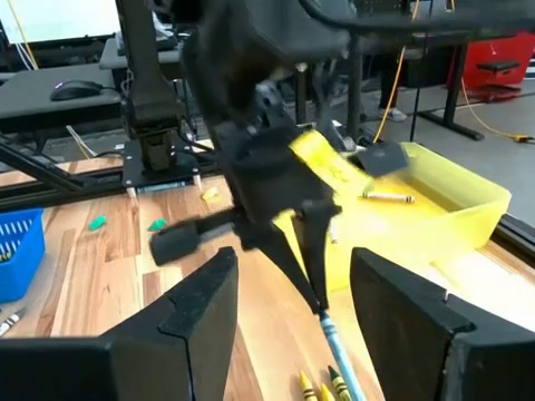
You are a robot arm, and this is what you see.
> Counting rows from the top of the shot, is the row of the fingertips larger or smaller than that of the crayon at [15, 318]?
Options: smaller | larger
smaller
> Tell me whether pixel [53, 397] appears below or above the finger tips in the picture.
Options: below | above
below
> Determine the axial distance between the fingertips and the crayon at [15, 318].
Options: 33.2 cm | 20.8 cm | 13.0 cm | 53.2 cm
20.8 cm
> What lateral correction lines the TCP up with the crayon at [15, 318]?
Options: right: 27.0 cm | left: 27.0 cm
left: 27.0 cm
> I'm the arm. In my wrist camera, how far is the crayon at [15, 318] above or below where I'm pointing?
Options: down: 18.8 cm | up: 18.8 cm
down: 18.8 cm
